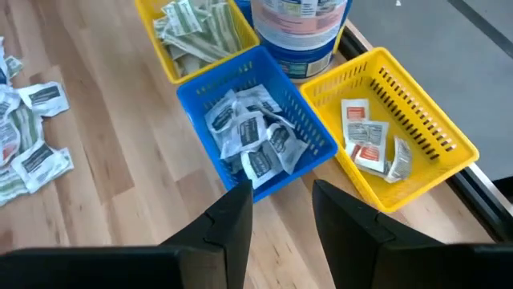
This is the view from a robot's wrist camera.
If this photo were flipped top-to-bottom, on which side of centre would the yellow bin at <371, 77> be: left or right?
right
Which side edge, left or right, would the yellow bin at <371, 77> leave the frame through if it took the longest horizontal path out?
left
